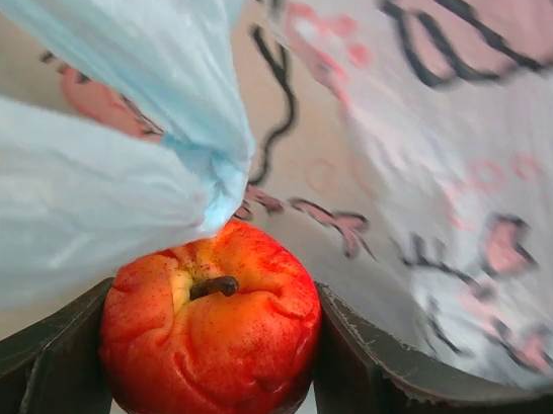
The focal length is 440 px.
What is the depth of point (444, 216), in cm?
12.9
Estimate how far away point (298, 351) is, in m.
0.104
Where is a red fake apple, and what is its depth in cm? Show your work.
Location: (209, 356)
Edges: (111, 389), (318, 299)
Size in the image = sqrt((318 - 111)**2 + (389 - 299)**2) = 226 px
Actual size ~ 5.5 cm
Distance = focal length * actual size / size in the image = 440 * 5.5 / 226 = 10.7 cm
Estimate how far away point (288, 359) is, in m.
0.101
